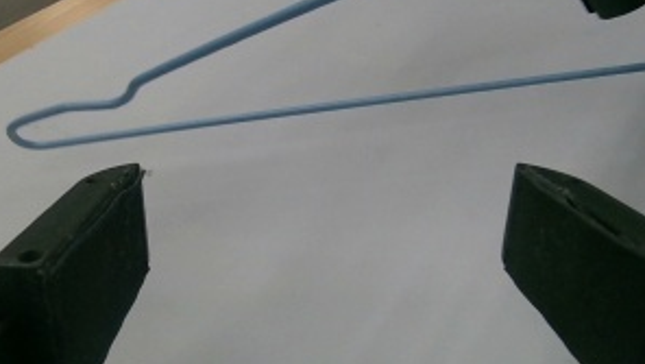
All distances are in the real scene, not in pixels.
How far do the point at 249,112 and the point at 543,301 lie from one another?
246 millimetres

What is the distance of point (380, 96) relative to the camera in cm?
31.7

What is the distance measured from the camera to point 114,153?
0.948 feet

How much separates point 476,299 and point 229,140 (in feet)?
0.55

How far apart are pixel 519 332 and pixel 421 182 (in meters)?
0.09

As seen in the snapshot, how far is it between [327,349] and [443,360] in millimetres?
49

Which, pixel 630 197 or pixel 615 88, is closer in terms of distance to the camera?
pixel 630 197

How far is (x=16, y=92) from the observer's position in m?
0.33

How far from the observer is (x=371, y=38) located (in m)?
0.36

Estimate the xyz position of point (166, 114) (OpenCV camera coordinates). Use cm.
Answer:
(-10.6, -4.6, 31.1)

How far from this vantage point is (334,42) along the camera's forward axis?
1.180 feet

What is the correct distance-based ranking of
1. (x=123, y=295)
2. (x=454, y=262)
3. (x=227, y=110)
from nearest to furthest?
(x=123, y=295) < (x=454, y=262) < (x=227, y=110)

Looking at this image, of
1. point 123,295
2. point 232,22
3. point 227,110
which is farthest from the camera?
point 232,22

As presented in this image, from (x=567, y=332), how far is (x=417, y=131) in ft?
0.71

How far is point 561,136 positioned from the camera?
29.0cm

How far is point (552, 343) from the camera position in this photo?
212mm

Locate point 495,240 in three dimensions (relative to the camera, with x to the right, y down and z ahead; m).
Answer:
(0.085, 0.029, 0.245)

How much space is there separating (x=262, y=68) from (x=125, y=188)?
268 mm

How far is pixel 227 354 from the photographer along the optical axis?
209 mm

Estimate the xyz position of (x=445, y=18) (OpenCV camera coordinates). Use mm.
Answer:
(95, -128, 374)

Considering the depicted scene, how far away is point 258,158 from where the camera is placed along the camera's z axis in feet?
0.93

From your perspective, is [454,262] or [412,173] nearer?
[454,262]
